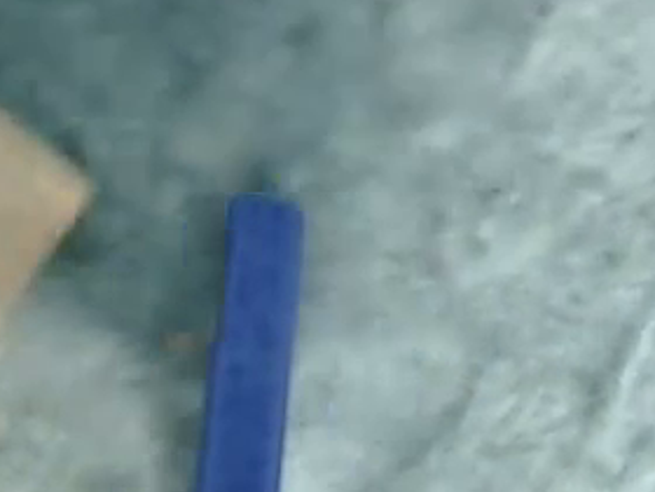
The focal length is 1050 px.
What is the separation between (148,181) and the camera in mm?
131

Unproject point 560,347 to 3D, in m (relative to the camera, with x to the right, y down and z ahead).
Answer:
(0.030, 0.013, 0.138)

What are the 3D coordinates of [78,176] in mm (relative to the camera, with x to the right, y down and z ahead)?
(-30, -8, 127)

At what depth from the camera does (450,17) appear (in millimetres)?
127

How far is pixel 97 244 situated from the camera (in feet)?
0.436

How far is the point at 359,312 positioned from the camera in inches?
5.36

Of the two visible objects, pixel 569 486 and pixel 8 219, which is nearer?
pixel 8 219

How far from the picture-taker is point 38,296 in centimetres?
13.5

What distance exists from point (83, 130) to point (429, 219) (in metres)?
0.044

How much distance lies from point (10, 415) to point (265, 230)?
0.045 meters

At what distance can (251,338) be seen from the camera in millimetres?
116

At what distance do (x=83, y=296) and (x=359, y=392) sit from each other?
3.8 cm

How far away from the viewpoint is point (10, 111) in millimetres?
128

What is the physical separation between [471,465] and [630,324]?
0.092 ft

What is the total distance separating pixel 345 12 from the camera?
12.6cm

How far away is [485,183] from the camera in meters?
0.132

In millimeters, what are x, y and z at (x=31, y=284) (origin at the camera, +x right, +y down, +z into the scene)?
(-38, 5, 134)
